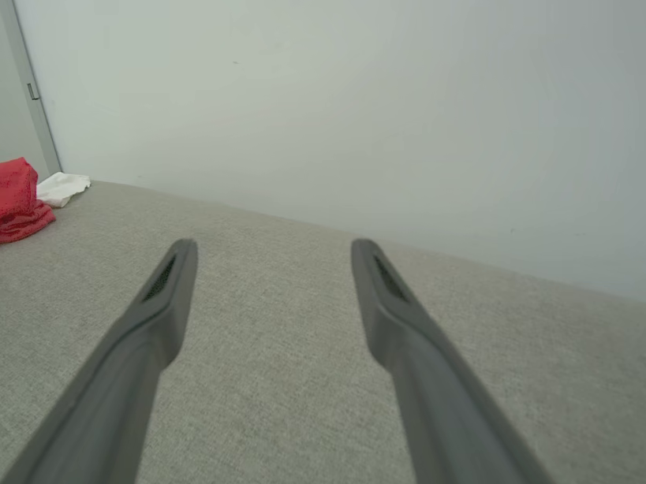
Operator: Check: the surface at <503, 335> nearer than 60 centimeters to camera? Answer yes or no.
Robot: yes
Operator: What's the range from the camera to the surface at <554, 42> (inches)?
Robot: Its depth is about 16.8 inches.
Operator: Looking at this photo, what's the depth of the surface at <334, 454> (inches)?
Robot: Around 7.6 inches.
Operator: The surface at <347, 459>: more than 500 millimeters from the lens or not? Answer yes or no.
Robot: no
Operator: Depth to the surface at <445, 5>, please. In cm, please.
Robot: Depth: 44.7 centimeters.
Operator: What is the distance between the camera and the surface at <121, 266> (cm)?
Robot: About 32.5 centimeters from the camera.
